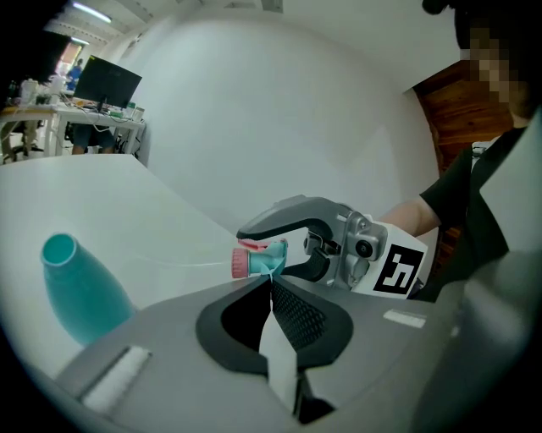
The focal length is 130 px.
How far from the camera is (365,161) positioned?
0.879 m

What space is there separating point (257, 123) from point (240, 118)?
144mm

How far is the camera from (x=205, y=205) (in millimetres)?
1120

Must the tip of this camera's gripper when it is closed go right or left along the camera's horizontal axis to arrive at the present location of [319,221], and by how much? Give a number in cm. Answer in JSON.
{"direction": "right", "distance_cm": 4.2}

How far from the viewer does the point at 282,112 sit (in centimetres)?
84.0

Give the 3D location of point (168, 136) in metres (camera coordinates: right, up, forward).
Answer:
(-1.013, 0.768, 0.953)

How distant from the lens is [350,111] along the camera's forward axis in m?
0.773

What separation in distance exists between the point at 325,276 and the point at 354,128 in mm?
1195

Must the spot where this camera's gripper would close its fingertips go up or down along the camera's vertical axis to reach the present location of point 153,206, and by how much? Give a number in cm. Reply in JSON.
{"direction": "up", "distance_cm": 7.2}

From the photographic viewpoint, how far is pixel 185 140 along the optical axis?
95.9cm

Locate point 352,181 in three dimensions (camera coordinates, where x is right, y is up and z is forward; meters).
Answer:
(0.683, 0.270, 0.942)

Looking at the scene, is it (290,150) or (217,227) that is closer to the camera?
(217,227)

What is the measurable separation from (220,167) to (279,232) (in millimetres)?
1070

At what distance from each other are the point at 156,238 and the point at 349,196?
3.946 ft

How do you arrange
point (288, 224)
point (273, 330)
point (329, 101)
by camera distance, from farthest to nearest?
point (329, 101), point (273, 330), point (288, 224)

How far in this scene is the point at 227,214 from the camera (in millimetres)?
1127

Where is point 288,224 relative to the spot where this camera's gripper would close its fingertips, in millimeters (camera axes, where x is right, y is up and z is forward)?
(9, 43, 8)

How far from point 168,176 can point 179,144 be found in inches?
13.48

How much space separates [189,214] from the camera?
1.110 ft

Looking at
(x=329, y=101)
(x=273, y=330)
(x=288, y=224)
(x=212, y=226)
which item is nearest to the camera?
(x=288, y=224)

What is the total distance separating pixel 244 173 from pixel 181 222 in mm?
796

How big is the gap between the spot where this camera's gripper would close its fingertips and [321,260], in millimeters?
61

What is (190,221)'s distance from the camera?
0.320m

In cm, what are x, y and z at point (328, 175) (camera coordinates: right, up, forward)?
(46.1, 30.8, 95.2)

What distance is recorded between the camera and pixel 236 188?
41.32 inches

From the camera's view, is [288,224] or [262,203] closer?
[288,224]

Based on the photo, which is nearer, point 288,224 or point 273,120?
point 288,224
